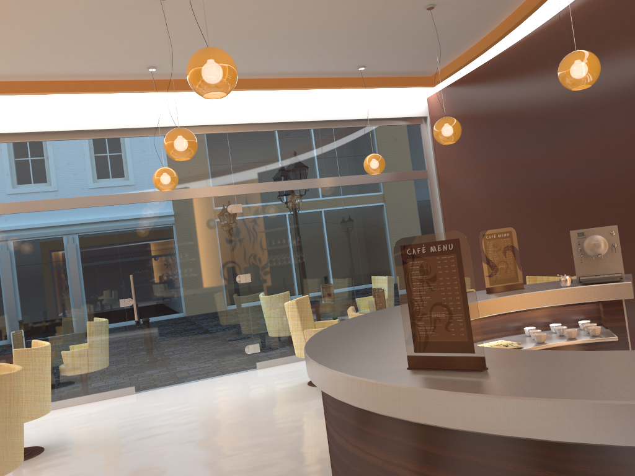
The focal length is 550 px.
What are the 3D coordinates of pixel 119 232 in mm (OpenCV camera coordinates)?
(-2615, -70, 7282)

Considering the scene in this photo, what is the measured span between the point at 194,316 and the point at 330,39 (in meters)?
4.01

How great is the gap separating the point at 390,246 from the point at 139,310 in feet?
12.6

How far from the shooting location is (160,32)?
225 inches

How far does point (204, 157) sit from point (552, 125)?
14.8 ft

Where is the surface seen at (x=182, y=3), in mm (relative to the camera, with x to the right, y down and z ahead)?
(-1265, -2202, 5159)

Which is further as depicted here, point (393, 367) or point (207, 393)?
point (207, 393)

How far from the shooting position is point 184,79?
7.19 metres

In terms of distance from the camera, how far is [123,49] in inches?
237

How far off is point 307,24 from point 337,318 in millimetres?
4199

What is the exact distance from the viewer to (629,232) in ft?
17.7

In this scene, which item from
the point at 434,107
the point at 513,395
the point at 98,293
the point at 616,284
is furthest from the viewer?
the point at 434,107

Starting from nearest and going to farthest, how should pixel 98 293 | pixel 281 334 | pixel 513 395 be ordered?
1. pixel 513 395
2. pixel 98 293
3. pixel 281 334

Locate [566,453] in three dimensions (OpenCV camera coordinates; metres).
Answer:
(0.58, 0.51, 1.29)

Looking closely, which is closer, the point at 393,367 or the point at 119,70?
the point at 393,367

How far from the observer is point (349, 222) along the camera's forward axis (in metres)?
8.40

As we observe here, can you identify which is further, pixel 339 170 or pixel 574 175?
pixel 339 170

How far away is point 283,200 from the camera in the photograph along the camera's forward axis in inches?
318

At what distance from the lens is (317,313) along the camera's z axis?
8126mm

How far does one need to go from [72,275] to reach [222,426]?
3181 mm

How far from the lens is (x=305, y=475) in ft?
12.5

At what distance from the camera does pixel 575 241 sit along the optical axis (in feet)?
11.5

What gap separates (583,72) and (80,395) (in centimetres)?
660
